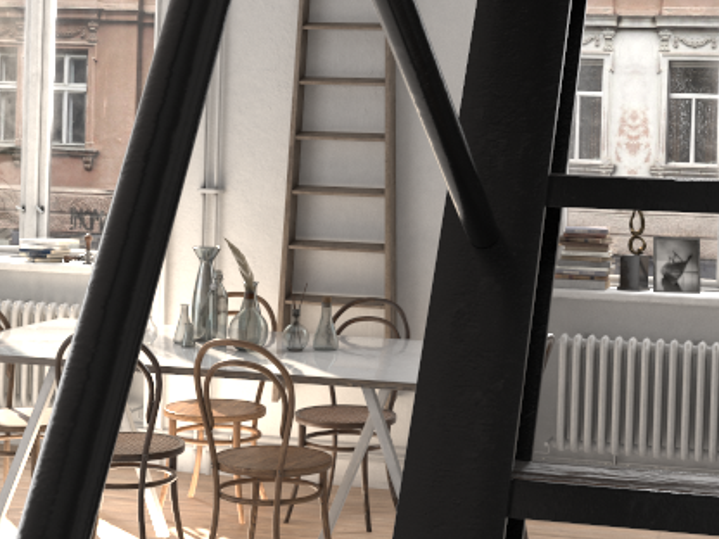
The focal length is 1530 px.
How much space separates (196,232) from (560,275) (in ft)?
5.77

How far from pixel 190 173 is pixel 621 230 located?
82.3 inches

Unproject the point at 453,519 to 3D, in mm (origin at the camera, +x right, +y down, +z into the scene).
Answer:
(67, 175, 1091)

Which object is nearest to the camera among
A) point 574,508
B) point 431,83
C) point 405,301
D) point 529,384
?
point 431,83

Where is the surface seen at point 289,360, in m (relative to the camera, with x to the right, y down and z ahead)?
(-0.26, 0.34, 5.89)

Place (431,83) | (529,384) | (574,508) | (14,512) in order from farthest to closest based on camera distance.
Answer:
(14,512) > (529,384) > (574,508) > (431,83)

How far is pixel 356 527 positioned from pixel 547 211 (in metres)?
5.40

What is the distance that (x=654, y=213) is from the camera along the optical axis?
7.28m

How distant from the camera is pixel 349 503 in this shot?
6943 millimetres

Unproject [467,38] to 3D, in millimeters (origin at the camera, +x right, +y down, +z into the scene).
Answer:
(495, -1059, 6973)

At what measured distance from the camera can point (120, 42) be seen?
26.4 ft

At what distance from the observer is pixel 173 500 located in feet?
19.9

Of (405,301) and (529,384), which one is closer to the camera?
(529,384)

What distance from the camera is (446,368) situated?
1139mm

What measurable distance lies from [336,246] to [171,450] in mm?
1631

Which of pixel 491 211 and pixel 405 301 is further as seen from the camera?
pixel 405 301

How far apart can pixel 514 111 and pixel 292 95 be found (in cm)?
598

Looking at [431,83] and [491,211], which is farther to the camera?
[491,211]

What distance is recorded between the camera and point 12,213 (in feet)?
27.2

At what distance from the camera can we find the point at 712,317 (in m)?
7.00

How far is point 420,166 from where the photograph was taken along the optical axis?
7.08 m

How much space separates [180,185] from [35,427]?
5.60m

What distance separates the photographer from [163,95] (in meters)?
0.60
